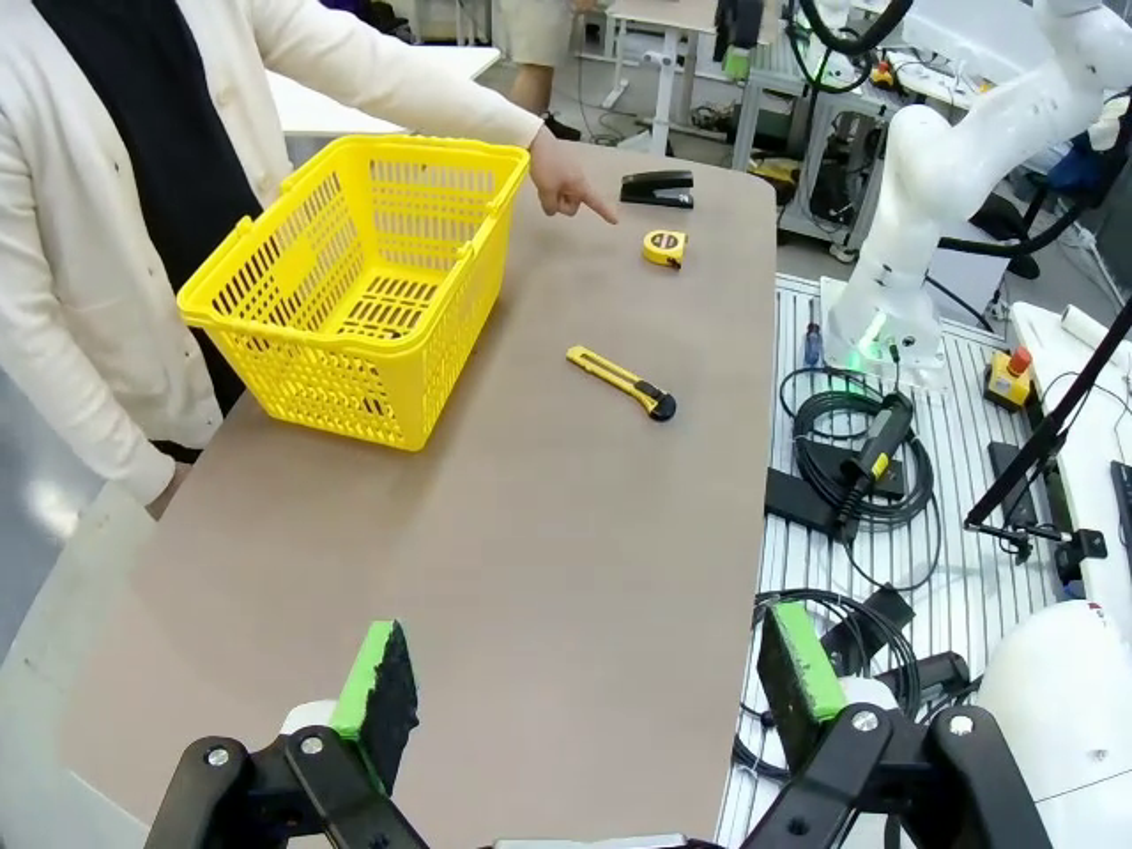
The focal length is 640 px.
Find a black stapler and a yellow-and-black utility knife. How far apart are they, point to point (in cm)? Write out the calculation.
Black stapler: pixel (655, 188), depth ≈ 95.7 cm
Yellow-and-black utility knife: pixel (619, 379), depth ≈ 71.1 cm
Offset across the image ≈ 33.6 cm
Depth offset = 95.7 - 71.1 = 24.6 cm
Distance = √(offset across the image² + depth offset²) = √(33.6² + 24.6²) = 41.6 cm
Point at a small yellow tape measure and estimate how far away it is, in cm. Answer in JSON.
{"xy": [664, 248], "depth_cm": 85.7}
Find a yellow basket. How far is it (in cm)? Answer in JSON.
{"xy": [356, 285], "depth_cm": 79.4}
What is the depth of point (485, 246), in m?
0.600
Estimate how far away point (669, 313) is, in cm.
80.1
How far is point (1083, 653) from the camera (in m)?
0.278
